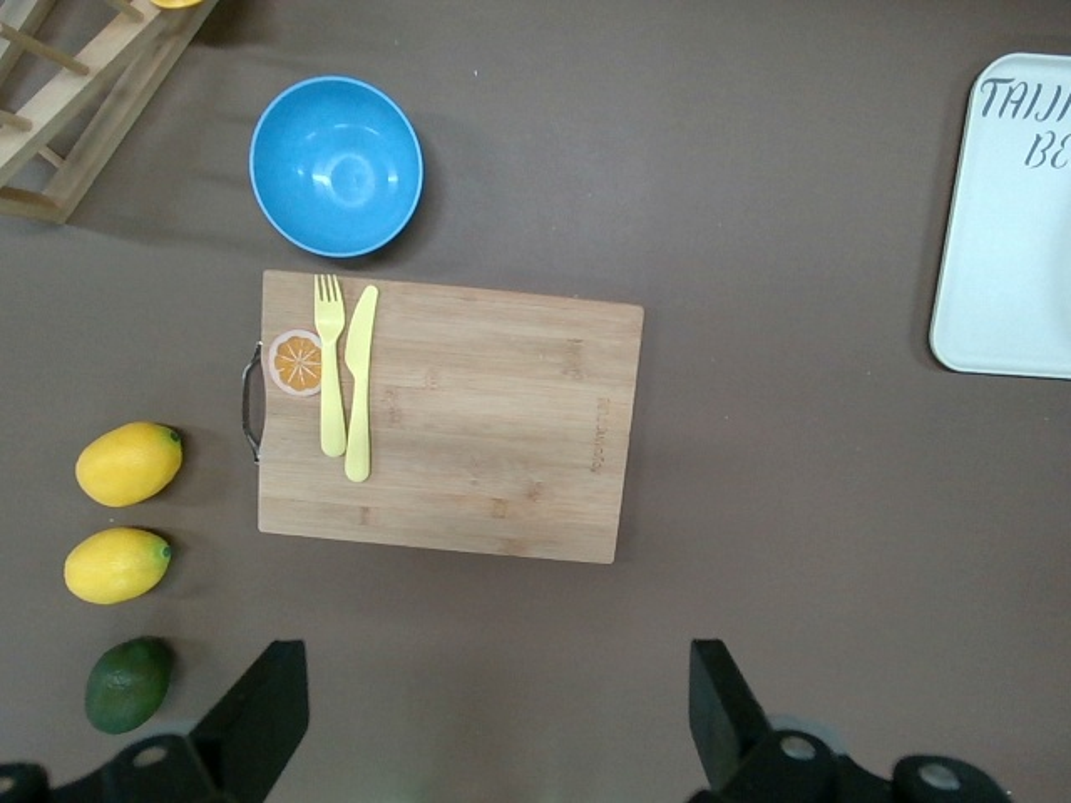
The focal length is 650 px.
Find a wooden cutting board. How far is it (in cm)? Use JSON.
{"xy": [504, 392], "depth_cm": 57.2}
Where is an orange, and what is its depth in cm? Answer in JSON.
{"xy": [295, 350], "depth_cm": 56.3}
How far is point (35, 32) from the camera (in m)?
0.534
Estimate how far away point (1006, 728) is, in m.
0.647
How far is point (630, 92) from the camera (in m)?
0.544
